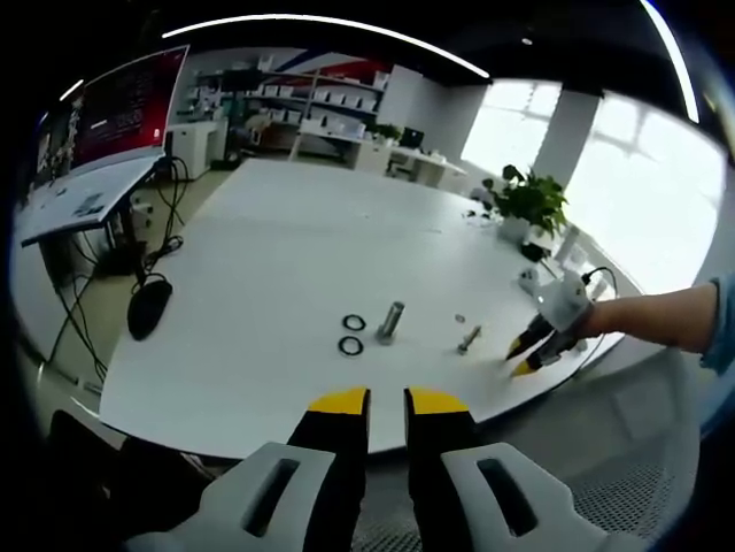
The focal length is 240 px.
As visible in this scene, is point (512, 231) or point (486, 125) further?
point (486, 125)

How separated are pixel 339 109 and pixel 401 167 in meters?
2.129

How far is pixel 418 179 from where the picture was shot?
379.6cm

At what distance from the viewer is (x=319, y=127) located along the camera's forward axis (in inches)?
100.62

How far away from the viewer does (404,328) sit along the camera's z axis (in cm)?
39.2

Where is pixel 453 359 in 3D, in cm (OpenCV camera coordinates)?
(11.3, 12.7, 36.5)

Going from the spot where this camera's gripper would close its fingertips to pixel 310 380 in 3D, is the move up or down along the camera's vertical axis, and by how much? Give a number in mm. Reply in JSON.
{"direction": "down", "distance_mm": 73}

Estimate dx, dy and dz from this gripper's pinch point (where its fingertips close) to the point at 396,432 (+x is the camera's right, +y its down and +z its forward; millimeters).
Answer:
(19, 130, 124)

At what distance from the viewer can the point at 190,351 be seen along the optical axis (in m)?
0.237

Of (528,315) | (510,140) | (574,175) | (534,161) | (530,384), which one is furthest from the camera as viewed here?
(510,140)

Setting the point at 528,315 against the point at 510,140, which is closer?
the point at 528,315

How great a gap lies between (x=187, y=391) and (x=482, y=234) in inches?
40.09

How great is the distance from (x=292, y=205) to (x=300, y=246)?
22.3 cm

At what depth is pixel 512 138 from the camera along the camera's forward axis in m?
3.035

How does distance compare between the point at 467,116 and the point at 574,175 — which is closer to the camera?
the point at 574,175

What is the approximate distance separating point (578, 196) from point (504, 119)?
2126 millimetres

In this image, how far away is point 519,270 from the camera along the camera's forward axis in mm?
747

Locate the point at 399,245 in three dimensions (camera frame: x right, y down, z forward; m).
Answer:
(0.042, -0.087, 0.617)

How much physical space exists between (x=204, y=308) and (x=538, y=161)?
3.630 m

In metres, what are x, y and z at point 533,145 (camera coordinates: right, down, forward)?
(2.193, -1.946, 2.652)

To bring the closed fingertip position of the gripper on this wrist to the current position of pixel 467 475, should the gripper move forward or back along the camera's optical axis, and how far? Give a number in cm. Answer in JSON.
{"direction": "back", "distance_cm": 7.7}

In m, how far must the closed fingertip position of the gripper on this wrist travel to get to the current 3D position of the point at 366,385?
0.187

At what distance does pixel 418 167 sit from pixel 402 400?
13.759 feet

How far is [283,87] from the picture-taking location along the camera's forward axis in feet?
12.776

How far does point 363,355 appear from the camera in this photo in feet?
1.077

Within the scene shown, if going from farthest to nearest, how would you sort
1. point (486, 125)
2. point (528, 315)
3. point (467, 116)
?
point (467, 116) > point (486, 125) > point (528, 315)

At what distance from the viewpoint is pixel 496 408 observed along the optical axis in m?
0.302
